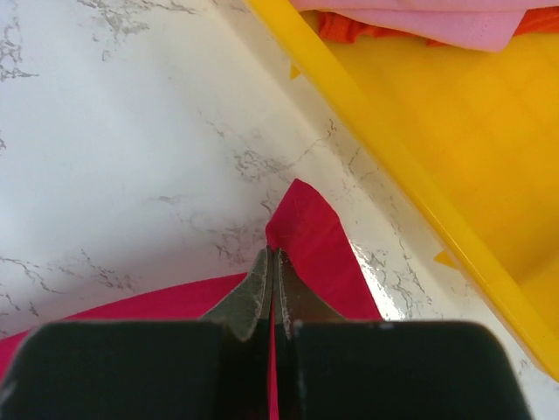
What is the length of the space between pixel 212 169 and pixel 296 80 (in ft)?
0.228

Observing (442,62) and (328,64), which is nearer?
(328,64)

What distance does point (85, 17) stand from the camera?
198 mm

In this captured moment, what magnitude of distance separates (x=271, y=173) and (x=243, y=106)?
42 mm

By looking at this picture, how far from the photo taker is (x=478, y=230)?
189 mm

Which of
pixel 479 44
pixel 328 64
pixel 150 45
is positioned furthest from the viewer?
pixel 150 45

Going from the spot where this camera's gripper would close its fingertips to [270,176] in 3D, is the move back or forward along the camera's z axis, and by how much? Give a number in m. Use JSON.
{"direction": "forward", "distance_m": 0.046}

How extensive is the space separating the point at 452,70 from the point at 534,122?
0.053m

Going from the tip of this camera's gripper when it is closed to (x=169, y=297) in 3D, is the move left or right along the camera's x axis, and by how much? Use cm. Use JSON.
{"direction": "left", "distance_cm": 6.1}

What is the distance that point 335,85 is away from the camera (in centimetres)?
13.0

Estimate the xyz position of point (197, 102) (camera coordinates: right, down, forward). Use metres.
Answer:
(-0.046, -0.062, 0.196)

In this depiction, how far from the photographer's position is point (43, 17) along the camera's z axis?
199mm

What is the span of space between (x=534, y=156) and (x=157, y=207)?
0.214 meters

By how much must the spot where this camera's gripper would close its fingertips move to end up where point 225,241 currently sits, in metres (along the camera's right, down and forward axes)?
(-0.028, -0.003, 0.048)

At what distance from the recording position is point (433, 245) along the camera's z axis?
0.631ft

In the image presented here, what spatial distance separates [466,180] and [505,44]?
0.070 metres

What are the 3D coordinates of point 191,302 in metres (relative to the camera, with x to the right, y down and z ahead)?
(-0.049, 0.052, 0.194)

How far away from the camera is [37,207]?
201 millimetres

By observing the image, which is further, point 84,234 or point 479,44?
point 84,234

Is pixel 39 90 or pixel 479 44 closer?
pixel 479 44

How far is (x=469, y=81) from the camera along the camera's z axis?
18.7 centimetres

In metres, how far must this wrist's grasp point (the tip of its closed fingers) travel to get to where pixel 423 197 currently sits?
0.066

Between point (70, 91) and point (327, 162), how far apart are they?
156mm

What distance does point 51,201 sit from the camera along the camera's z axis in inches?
7.90

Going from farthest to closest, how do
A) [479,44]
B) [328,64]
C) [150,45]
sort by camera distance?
[150,45]
[479,44]
[328,64]

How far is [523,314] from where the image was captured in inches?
5.10

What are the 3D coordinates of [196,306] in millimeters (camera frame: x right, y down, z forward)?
(-46, 54, 193)
